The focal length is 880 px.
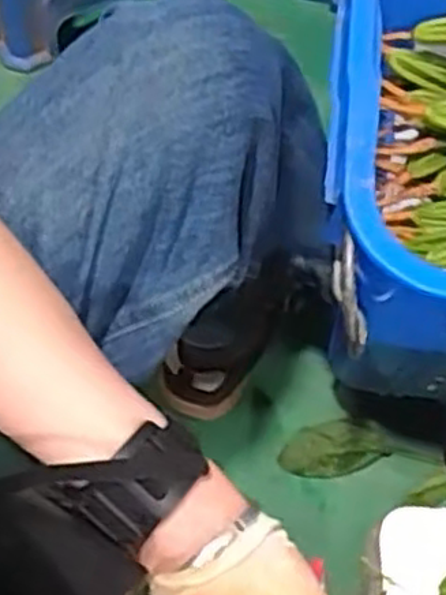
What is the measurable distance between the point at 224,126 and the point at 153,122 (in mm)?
35

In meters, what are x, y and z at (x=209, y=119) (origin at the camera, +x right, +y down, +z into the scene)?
(-0.007, -0.086, 0.421)

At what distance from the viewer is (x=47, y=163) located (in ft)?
1.387

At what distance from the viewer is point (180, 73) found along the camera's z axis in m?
0.412

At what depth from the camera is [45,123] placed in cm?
42.9

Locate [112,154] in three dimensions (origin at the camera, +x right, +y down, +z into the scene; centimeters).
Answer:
(-5.3, -6.8, 41.9)

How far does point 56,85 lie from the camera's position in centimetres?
43.1

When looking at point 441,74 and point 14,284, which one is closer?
point 14,284

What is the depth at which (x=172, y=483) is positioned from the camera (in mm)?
389

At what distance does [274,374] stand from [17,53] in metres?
0.463

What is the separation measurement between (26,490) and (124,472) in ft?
0.141

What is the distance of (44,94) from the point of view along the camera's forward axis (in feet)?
1.422

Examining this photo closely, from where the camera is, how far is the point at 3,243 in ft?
1.355

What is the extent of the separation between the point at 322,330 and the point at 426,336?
0.982ft

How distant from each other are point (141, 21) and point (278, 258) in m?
0.288

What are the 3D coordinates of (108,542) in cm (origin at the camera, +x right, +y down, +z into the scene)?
(-4.9, 10.4, 38.1)

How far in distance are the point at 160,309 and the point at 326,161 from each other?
0.150 metres

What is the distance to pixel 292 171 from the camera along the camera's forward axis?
57.6 cm

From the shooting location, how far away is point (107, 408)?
0.397 m
